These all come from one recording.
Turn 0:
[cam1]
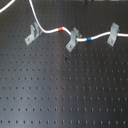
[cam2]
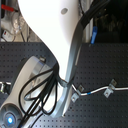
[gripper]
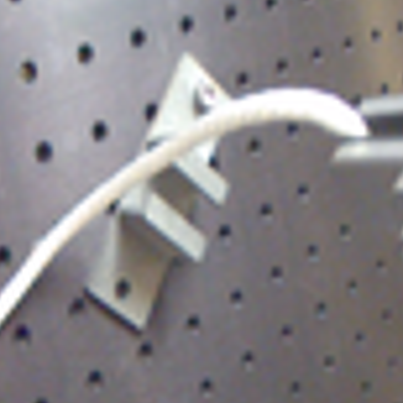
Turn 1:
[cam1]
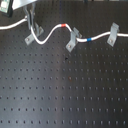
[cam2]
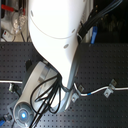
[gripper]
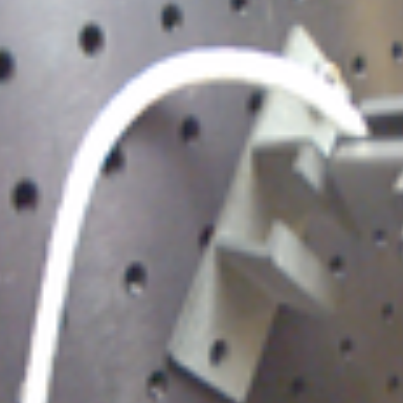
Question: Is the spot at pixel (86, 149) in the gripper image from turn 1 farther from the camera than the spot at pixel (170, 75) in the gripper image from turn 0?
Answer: nope

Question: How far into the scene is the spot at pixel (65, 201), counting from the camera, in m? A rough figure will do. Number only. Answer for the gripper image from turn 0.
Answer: 0.22

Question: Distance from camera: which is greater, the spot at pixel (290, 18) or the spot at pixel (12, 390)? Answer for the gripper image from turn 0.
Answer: spot at pixel (290, 18)

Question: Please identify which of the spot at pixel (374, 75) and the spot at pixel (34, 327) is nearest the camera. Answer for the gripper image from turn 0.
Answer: spot at pixel (34, 327)

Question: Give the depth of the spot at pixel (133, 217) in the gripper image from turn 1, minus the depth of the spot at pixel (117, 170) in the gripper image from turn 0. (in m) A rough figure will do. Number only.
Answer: -0.08

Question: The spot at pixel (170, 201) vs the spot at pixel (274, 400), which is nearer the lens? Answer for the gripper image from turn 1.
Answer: spot at pixel (170, 201)

